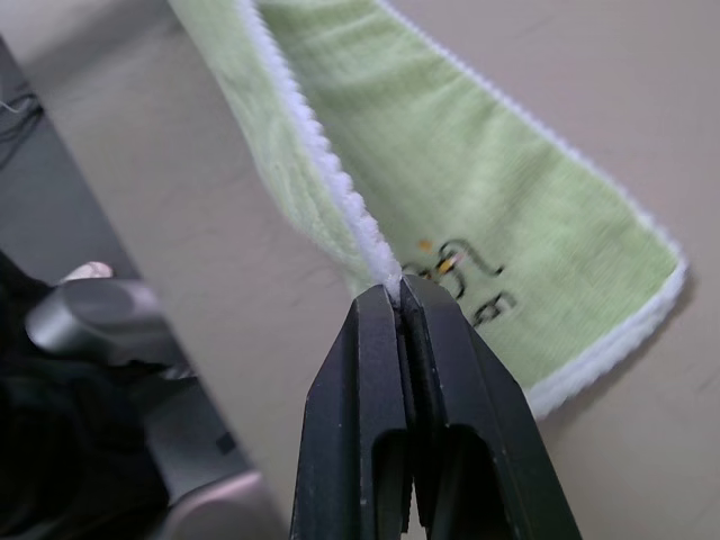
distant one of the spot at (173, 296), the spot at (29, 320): The spot at (29, 320)
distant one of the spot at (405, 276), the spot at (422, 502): The spot at (405, 276)
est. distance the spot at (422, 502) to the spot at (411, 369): 2.0cm
